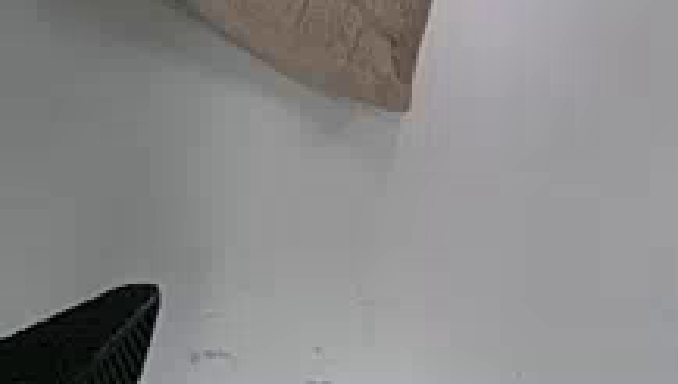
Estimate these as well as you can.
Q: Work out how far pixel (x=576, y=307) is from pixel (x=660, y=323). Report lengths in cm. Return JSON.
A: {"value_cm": 8.0}
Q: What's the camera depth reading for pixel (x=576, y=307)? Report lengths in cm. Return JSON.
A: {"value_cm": 36.7}
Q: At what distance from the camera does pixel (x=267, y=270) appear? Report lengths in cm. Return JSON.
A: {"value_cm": 27.5}
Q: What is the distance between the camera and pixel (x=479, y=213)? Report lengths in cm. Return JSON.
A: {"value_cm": 33.4}
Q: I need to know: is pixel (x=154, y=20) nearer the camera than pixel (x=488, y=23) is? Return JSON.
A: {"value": true}
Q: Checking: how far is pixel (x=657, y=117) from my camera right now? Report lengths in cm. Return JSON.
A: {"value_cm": 41.8}
